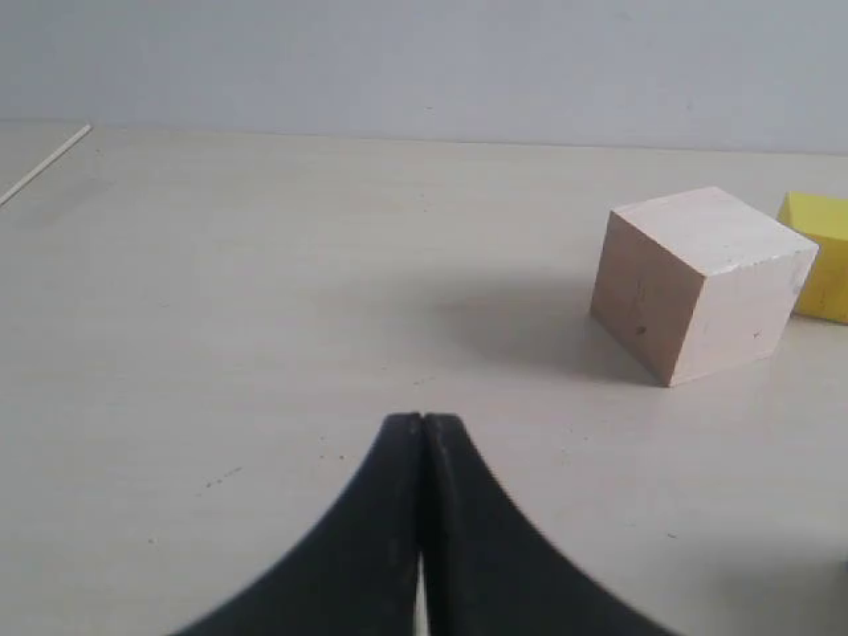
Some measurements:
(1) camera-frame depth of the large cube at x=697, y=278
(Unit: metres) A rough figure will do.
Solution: 0.34 m
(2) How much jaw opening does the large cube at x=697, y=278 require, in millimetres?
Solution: 117 mm
